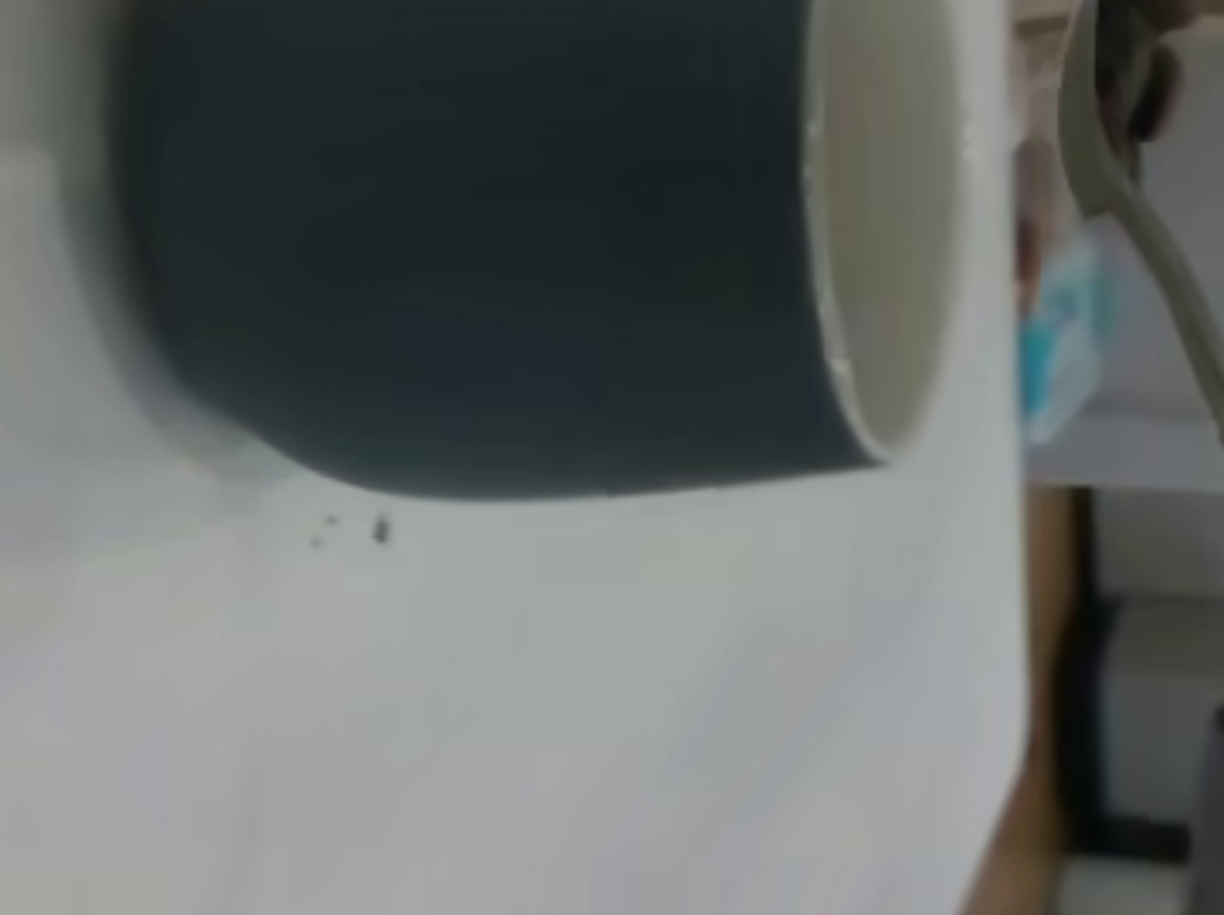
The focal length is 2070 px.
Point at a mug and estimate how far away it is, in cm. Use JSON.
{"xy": [534, 96], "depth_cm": 22.5}
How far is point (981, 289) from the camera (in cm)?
73.7
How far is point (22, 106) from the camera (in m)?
0.242
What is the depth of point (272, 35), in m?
0.240
